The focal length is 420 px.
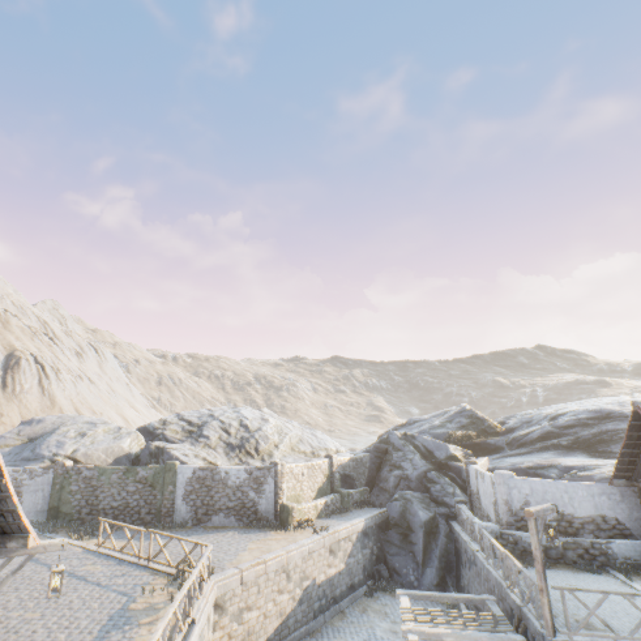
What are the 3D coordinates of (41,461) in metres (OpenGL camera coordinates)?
(-16.69, -8.33, -24.15)

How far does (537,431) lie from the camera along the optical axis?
33.5 metres

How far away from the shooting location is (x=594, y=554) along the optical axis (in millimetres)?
18324

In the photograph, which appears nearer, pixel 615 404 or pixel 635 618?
pixel 635 618

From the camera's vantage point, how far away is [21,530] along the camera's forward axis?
8399mm

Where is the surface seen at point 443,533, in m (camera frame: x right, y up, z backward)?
(6.63, -11.74, -25.29)

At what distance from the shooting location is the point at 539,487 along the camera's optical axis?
64.5 feet

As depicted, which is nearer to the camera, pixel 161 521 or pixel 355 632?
pixel 355 632

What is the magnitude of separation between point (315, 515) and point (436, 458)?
29.9ft

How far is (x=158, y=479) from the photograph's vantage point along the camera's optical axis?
77.2ft

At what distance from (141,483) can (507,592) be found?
1806cm

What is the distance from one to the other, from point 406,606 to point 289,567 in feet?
19.6

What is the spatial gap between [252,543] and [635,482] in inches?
630

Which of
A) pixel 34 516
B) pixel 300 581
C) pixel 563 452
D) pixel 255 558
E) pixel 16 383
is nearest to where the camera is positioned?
pixel 255 558

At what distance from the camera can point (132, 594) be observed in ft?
45.9

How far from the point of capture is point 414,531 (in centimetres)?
2578

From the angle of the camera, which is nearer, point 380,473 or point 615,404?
point 380,473

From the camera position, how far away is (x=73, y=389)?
177 feet

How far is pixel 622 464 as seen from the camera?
18072 millimetres

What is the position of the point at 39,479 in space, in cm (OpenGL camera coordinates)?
(-1587, -890, -2293)

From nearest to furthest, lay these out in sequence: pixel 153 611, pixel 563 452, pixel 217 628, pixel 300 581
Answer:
pixel 153 611 → pixel 217 628 → pixel 300 581 → pixel 563 452

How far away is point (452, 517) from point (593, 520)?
27.5ft

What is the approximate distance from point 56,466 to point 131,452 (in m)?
4.86
